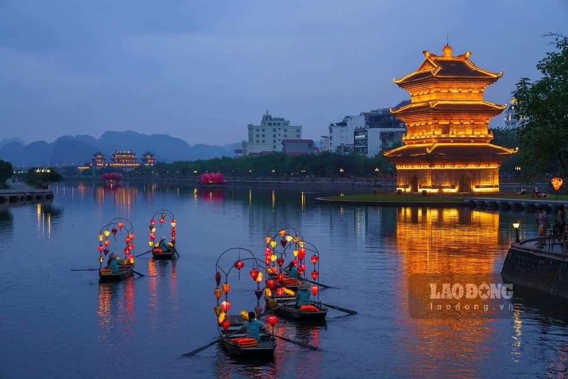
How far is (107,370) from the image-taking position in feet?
79.3

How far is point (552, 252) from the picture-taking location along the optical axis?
33.5 m

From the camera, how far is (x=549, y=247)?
3550 centimetres

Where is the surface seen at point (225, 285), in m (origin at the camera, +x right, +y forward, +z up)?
(-2.36, 29.05, -3.85)

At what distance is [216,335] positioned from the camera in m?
28.0

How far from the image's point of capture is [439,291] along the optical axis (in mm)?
35750

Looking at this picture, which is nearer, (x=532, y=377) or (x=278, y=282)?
(x=532, y=377)

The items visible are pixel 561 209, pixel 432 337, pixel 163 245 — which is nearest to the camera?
pixel 432 337

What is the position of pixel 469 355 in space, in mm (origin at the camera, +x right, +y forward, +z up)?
(6464, 25281, -5776)

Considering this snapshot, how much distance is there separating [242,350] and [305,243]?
30.4 m

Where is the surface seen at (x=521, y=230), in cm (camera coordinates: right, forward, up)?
(2069, 6303, -359)

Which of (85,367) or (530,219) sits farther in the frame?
(530,219)

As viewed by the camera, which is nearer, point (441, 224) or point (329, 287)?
point (329, 287)

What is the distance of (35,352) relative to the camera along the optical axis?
85.7 feet

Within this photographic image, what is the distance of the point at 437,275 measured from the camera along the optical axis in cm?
4009

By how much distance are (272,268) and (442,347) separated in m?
12.2

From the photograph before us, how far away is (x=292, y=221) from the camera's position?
74812 millimetres

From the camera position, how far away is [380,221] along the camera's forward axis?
72.4 metres

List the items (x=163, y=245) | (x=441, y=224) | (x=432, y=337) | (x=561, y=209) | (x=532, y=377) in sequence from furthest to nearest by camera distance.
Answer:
(x=441, y=224), (x=163, y=245), (x=561, y=209), (x=432, y=337), (x=532, y=377)

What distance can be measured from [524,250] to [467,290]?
361cm

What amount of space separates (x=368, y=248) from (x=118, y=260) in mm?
19154

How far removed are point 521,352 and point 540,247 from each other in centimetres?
1210

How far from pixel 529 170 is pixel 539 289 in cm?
854
